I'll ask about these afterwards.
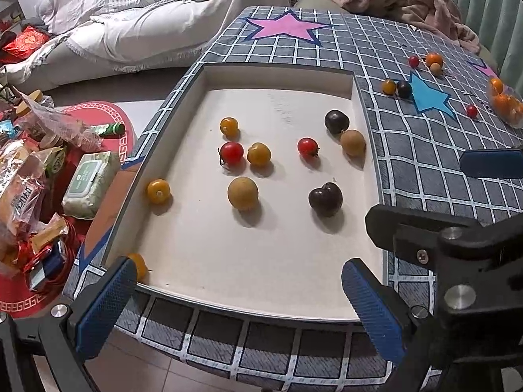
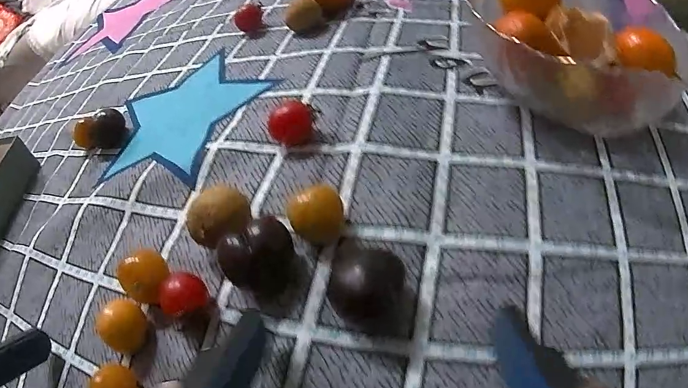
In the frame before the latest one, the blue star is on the right.
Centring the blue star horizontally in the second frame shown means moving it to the right.
